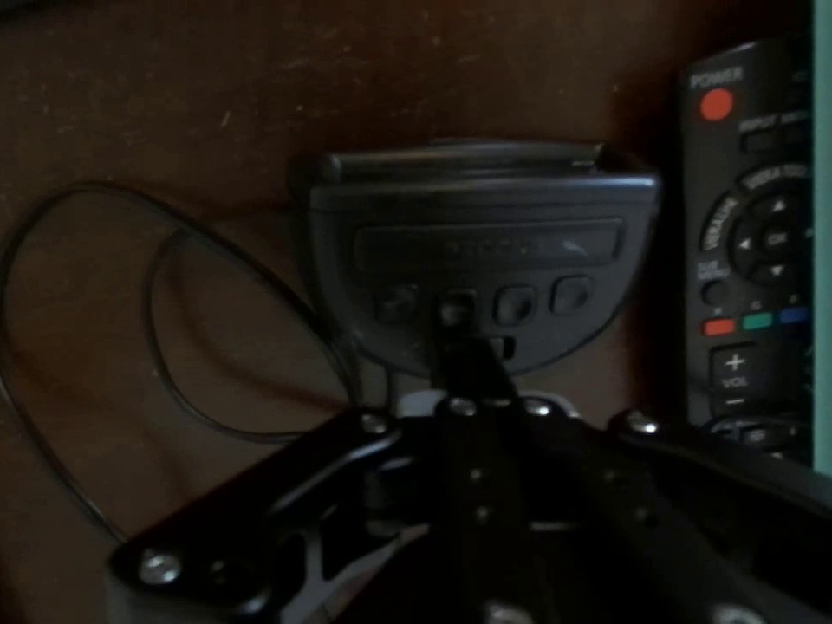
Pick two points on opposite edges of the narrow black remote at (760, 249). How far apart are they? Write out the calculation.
True span ~ 3.4 cm
Opposite edges: (685, 250), (811, 249)
Apparent span = sqrt((811 - 685)**2 + (250 - 249)**2) = 126 px
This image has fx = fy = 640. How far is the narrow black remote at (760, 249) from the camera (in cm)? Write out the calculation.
Depth = focal length * true span / apparent span = 640 * 3.4 / 126 = 17.3 cm
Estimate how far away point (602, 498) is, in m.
0.092
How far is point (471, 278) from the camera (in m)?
0.165
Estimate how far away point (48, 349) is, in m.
0.216
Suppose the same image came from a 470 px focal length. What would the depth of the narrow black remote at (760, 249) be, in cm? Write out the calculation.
Depth = focal length * true span / apparent span = 470 * 3.4 / 126 = 12.7 cm
